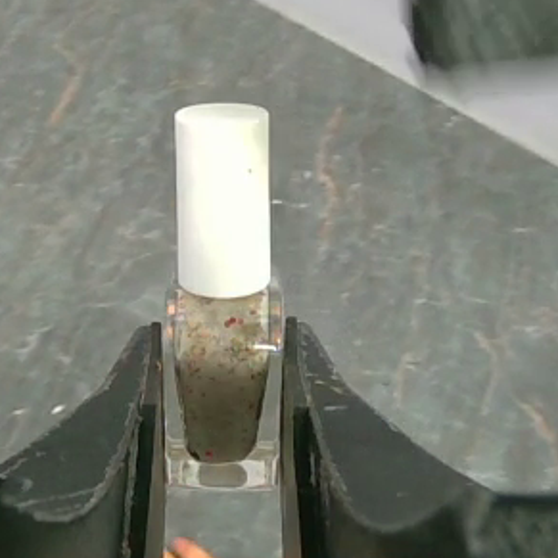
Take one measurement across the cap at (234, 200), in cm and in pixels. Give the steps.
True size ~ 1.5 cm
Endpoints: (178, 201), (270, 200)
Size in the image = sqrt((270 - 178)**2 + (201 - 200)**2) = 92 px
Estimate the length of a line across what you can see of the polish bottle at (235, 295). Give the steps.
True size ~ 1.9 cm
Endpoints: (171, 293), (281, 297)
Size in the image = sqrt((281 - 171)**2 + (297 - 293)**2) = 110 px
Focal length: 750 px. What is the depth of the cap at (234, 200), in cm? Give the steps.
Depth = focal length * true size / size in the image = 750 * 1.5 / 92 = 12.2 cm
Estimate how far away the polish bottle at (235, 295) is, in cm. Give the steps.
Depth = focal length * true size / size in the image = 750 * 1.9 / 110 = 13.0 cm
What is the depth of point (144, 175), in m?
0.677
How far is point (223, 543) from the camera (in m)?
0.509
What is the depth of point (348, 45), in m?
0.834
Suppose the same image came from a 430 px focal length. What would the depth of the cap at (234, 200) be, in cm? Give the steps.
Depth = focal length * true size / size in the image = 430 * 1.5 / 92 = 7.0 cm
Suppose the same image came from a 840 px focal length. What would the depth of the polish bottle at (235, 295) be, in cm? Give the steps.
Depth = focal length * true size / size in the image = 840 * 1.9 / 110 = 14.5 cm
